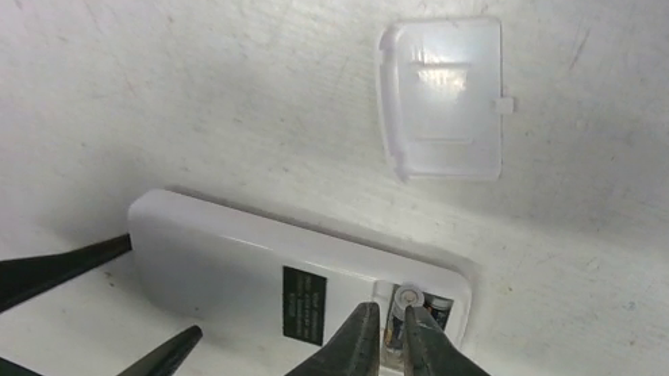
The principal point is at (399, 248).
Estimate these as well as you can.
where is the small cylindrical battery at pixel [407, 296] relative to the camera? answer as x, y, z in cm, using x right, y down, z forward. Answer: (0.3, 1.7, 18.8)
